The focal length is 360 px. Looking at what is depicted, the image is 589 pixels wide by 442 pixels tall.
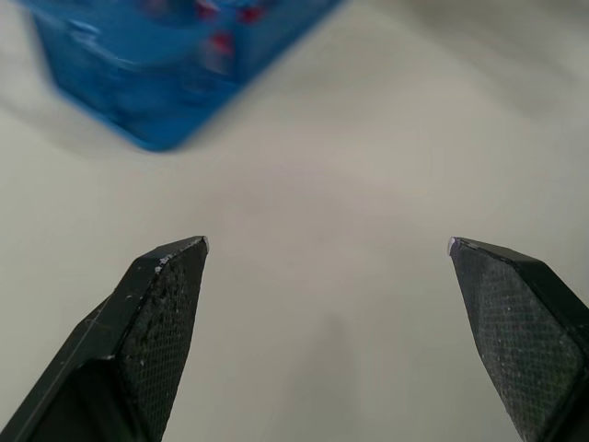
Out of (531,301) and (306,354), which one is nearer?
(531,301)

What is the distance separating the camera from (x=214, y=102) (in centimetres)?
18.5

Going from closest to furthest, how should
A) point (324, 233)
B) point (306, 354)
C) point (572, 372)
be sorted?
point (572, 372) < point (306, 354) < point (324, 233)

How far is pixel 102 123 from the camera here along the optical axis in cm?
17.3

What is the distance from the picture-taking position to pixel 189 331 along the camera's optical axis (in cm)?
8.6

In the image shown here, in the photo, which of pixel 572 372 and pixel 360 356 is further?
pixel 360 356

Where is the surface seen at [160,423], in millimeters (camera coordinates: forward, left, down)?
(68, 26, 38)

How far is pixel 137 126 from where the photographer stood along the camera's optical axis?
17.2cm

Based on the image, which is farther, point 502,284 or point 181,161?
point 181,161

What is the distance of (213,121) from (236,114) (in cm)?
1.2

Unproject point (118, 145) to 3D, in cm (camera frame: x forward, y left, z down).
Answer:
(16.8, 8.2, -3.6)

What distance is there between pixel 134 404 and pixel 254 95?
16.6cm

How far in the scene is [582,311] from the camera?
0.202 feet

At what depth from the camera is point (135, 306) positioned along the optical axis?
0.204 ft

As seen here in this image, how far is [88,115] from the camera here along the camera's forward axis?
175 millimetres

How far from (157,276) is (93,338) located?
0.59 inches

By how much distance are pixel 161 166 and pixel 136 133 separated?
2.4 centimetres

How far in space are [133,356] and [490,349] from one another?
7.3 centimetres

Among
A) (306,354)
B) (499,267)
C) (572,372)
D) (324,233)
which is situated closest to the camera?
(572,372)

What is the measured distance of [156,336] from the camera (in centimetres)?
6.8

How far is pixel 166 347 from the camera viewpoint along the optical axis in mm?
72

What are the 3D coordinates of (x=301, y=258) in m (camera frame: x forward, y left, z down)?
(0.143, -0.003, 0.014)

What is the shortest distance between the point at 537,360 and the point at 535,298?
1.1 centimetres
